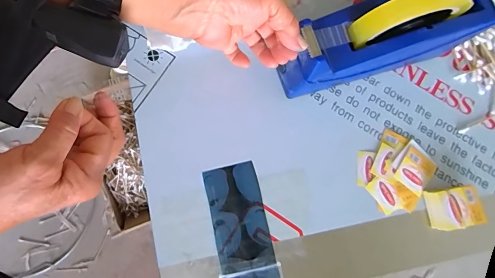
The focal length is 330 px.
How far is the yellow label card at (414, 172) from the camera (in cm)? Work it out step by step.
Opposite edges: (398, 154), (430, 179)
True size ≈ 4.7 cm
Size in the image = √((430 - 398)² + (179 - 154)²) = 41 px
Distance from the camera = focal length · true size / size in the image = 330 · 4.7 / 41 = 37.8 cm
